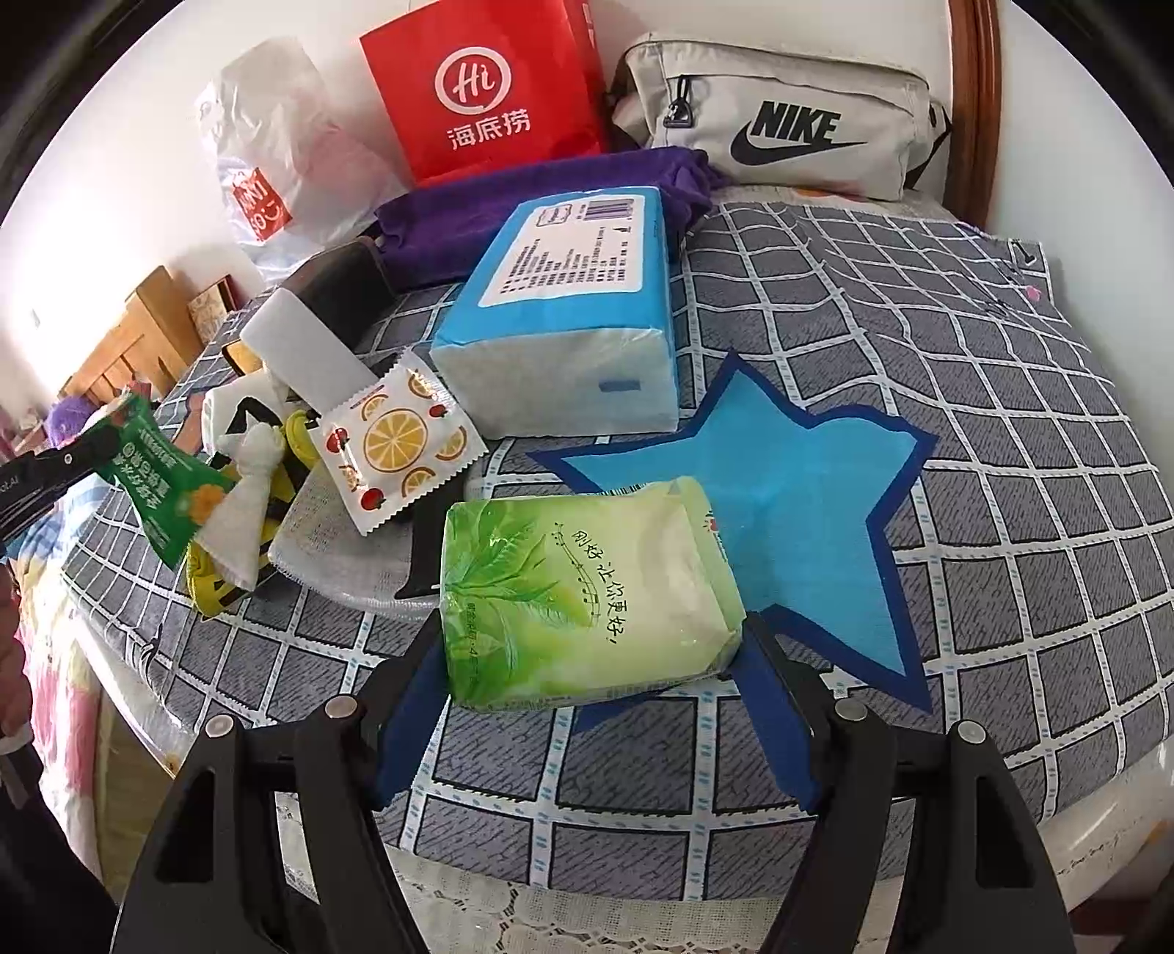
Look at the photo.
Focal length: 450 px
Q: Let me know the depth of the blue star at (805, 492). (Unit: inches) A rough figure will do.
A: It's 6 inches away.
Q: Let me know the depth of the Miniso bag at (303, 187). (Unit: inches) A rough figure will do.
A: It's 13 inches away.
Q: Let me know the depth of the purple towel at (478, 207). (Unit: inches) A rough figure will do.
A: It's 16 inches away.
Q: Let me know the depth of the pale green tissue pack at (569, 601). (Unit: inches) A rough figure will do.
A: It's 4 inches away.
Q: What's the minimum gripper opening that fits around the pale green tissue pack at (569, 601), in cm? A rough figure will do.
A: Maybe 7 centimetres.
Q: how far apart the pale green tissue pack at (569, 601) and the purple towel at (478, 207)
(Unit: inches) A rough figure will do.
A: It's about 18 inches.
